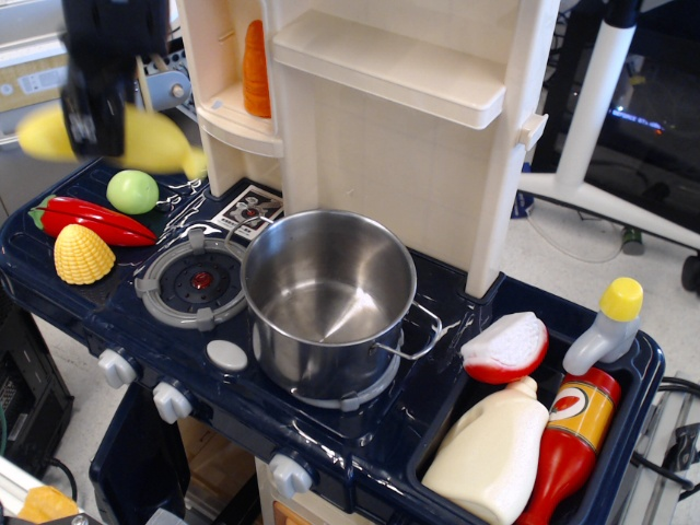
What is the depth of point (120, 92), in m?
0.33
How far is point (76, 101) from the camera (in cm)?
32.0
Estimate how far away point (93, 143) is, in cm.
35.0
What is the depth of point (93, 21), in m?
0.31
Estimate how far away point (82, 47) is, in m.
0.32
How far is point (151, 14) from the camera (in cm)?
31.2
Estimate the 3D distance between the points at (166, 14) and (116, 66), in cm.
3.4
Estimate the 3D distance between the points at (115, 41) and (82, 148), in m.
0.06
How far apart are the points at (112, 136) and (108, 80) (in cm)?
4.6
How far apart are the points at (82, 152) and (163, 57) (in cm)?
6.7
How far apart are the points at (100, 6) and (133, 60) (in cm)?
2.8
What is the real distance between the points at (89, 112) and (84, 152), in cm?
4.9
